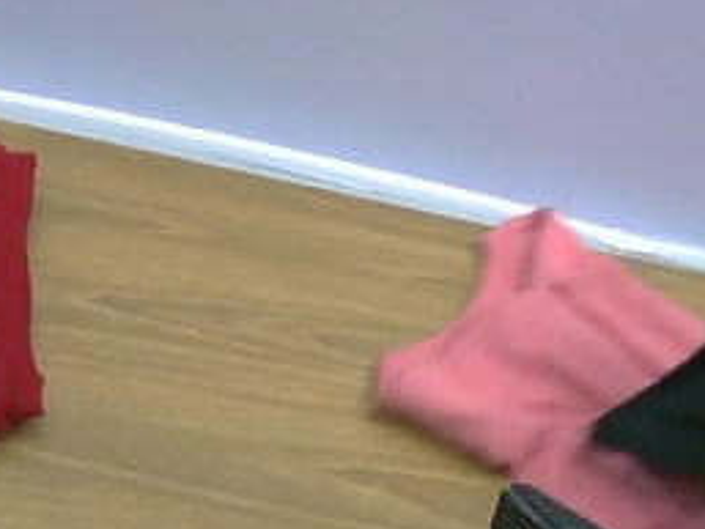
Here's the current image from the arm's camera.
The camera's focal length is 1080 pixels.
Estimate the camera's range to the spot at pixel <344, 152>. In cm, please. Depth: 72.8 cm.
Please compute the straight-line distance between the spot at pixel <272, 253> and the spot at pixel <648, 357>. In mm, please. ~224 mm
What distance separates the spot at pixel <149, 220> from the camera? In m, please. Looks like 0.624 m.
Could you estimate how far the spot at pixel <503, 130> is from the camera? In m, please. The depth is 0.723 m.
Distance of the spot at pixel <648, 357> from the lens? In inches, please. 24.9 in.
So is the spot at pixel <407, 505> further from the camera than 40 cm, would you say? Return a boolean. True
